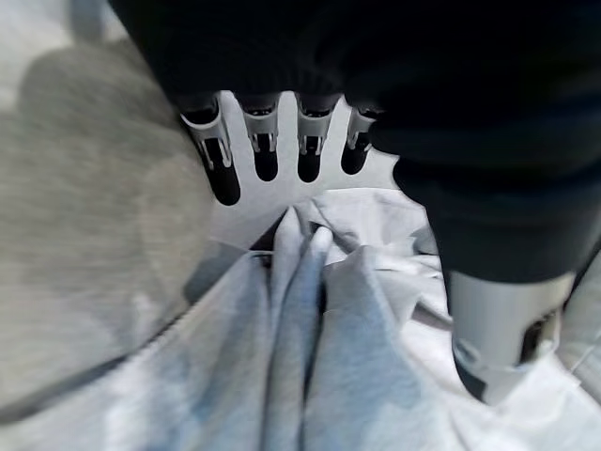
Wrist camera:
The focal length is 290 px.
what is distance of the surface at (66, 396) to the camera 10.5 cm
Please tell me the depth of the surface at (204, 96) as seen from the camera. 8.2 cm
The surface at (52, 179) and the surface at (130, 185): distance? 2.2 cm
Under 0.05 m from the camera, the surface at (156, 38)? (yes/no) No
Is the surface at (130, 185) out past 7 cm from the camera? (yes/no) Yes
